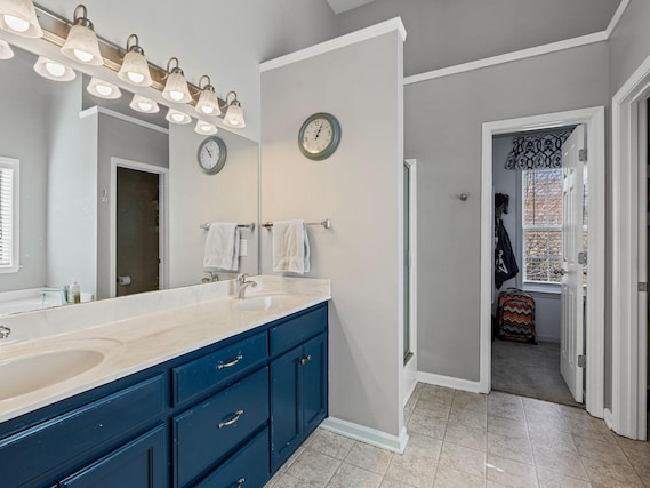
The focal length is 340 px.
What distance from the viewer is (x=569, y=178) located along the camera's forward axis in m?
2.85

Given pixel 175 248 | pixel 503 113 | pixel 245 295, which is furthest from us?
pixel 503 113

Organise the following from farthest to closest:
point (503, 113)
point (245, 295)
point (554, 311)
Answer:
point (554, 311) > point (503, 113) > point (245, 295)

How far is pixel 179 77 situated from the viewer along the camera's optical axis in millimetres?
1703

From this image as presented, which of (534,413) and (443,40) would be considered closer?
(534,413)

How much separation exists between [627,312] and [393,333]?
1.43m

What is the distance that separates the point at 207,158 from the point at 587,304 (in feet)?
9.12

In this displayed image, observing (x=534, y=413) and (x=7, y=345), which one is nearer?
(x=7, y=345)

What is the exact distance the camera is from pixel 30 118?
128 centimetres

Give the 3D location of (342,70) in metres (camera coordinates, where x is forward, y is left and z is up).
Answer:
(2.15, -0.10, 1.09)

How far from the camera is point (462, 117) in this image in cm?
285

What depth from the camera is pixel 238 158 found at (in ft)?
7.44

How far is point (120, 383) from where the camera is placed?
38.4 inches

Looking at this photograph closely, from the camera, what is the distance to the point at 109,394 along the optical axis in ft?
3.10

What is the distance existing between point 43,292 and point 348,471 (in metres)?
1.70

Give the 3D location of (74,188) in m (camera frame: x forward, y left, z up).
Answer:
(1.39, 1.05, 0.23)

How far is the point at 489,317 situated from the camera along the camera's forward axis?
2760mm

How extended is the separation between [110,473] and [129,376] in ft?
0.85

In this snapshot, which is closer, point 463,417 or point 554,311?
point 463,417

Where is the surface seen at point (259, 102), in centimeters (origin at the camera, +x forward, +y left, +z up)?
(242, 47, 101)

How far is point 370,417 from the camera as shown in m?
2.12

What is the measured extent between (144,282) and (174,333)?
1.52ft

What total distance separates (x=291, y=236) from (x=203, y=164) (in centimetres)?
70
